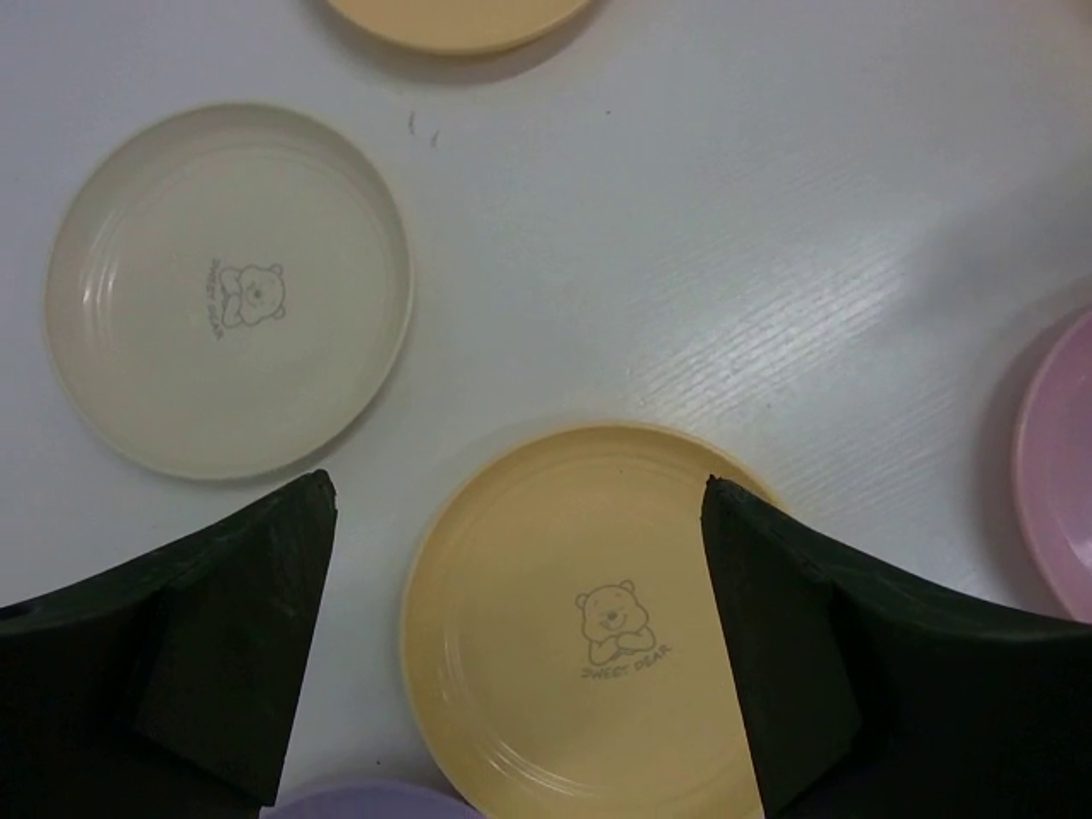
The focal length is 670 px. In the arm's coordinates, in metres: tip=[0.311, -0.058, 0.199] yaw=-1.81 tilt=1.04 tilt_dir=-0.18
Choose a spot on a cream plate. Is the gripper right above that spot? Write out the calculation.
Cream plate: at (441, 26)
Where the gripper would land: (574, 510)
Offset right in the picture ≈ -0.068 m
Offset up in the picture ≈ 0.260 m
Picture right, in the arm's axes = (cos(yaw), sin(yaw)) = (cos(-1.81), sin(-1.81)) = (-0.237, -0.972)
Picture up, in the arm's axes = (-sin(yaw), cos(yaw)) = (0.972, -0.237)
Move = offset right × picture right + offset up × picture up = -0.068 × (-0.237, -0.972) + 0.260 × (0.972, -0.237) = (0.269, 0.004) m
New position = tip + move = (0.311, -0.058) + (0.269, 0.004) = (0.580, -0.054) m
Length of the move = √(0.269² + 0.004²) = 0.269 m
Lined up (within 0.02 m)? 0.269 ≥ 0.02, so no
